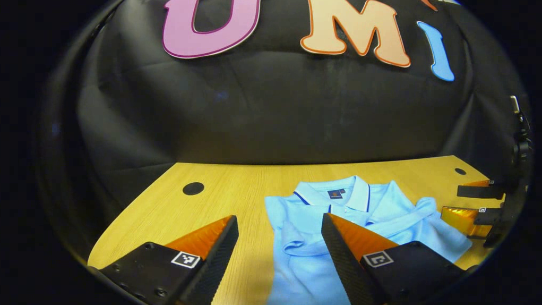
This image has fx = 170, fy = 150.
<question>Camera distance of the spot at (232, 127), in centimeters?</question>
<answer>40.3 cm</answer>
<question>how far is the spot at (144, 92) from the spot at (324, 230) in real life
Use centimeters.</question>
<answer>53.2 cm</answer>
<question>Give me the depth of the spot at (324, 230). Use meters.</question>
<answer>0.134 m</answer>
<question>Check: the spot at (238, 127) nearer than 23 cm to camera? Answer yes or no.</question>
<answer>no</answer>
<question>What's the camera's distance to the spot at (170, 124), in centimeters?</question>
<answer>39.7 cm</answer>
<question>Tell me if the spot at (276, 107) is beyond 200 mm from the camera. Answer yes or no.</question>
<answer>yes</answer>
